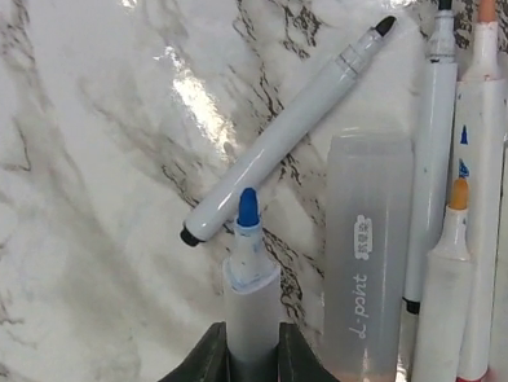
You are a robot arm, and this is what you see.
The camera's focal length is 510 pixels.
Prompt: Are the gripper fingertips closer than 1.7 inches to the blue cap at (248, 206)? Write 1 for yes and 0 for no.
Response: 0

